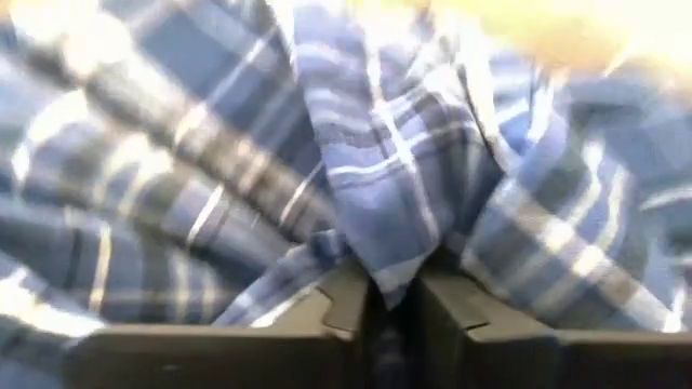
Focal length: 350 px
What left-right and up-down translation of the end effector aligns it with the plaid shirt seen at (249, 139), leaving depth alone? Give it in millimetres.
Left: 42 mm, up: 35 mm.
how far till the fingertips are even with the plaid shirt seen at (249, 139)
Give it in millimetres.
Roughly 14 mm.
